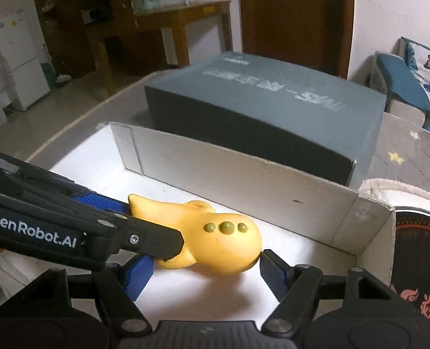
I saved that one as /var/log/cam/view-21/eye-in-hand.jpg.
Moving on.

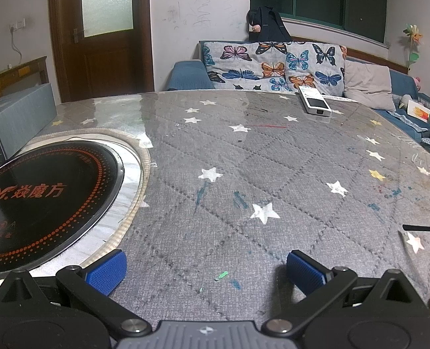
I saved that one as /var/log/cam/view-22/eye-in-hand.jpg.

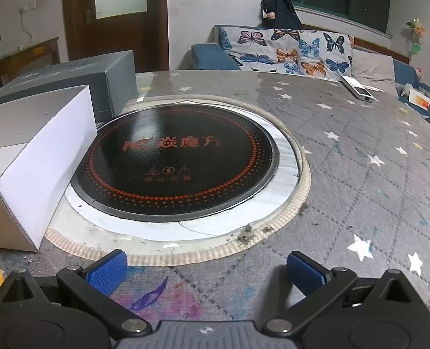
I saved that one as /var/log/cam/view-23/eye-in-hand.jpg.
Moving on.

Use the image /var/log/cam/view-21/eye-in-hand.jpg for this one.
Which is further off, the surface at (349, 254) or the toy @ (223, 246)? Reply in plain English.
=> It would be the surface at (349, 254).
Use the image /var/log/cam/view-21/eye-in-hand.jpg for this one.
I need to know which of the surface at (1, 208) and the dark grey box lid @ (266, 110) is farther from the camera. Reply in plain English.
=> The dark grey box lid @ (266, 110) is the farther one.
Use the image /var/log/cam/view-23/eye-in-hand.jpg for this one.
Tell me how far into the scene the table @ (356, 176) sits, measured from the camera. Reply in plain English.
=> I'd say 23.3 centimeters.
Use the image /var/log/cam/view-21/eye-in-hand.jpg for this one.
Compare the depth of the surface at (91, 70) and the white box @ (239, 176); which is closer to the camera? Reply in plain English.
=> I'd say the white box @ (239, 176).
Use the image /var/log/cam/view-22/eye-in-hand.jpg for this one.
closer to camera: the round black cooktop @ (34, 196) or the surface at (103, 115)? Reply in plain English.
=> the round black cooktop @ (34, 196)
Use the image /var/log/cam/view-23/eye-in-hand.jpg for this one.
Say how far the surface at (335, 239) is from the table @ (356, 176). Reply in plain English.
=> The distance is about 9.9 centimeters.
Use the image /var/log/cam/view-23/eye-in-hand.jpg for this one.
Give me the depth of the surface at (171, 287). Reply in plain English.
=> The surface at (171, 287) sits about 13.6 centimeters away.
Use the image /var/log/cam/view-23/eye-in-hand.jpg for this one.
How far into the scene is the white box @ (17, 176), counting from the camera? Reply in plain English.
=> The camera is 12.6 centimeters from the white box @ (17, 176).
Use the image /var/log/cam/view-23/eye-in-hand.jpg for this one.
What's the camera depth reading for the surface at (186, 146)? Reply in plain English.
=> Depth: 27.3 centimeters.
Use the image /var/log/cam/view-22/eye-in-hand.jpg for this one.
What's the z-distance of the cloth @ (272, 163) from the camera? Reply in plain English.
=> 25.6 centimeters.
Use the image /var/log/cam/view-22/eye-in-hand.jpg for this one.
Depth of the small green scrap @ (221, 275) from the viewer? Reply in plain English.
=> Roughly 14.3 centimeters from the viewpoint.
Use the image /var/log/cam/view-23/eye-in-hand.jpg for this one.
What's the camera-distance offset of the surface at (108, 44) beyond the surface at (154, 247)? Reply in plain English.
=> Just about 173.1 centimeters.
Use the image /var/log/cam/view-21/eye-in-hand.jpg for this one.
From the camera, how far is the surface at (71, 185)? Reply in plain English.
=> Maybe 15.4 centimeters.
